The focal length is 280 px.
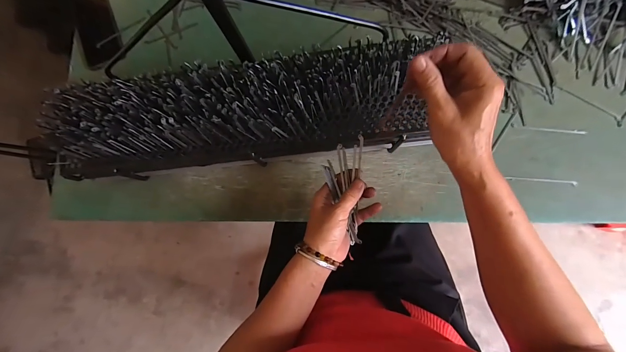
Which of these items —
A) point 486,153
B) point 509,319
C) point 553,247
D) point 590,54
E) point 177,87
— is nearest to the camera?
point 486,153

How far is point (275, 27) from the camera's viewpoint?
0.504m

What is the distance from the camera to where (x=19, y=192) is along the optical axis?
1.257 meters

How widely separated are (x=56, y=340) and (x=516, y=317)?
5.421ft

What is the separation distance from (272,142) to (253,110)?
0.189 ft

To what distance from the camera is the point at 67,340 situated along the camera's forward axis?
3.857 ft

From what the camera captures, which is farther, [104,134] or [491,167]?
[104,134]

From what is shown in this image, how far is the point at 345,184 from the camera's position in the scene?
386mm

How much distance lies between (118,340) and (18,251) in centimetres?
58.9

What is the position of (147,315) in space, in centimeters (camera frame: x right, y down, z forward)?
(-66.2, 55.9, 111.8)

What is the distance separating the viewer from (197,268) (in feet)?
3.566

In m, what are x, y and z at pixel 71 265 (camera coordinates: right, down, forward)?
(-1.051, 0.392, 1.217)

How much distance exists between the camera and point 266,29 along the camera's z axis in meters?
0.503

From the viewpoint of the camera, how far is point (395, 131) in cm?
40.9

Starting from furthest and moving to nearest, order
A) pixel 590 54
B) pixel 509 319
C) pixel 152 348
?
pixel 152 348 > pixel 590 54 > pixel 509 319

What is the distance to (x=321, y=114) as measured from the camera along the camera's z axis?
40.1cm

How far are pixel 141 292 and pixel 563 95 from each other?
1406mm

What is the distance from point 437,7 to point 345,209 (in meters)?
0.409

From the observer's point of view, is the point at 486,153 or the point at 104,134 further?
the point at 104,134

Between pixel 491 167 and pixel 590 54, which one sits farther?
pixel 590 54

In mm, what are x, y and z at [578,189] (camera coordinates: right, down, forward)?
(414, 22, 435)

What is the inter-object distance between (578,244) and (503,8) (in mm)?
927

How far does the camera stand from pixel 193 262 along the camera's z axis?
3.566ft
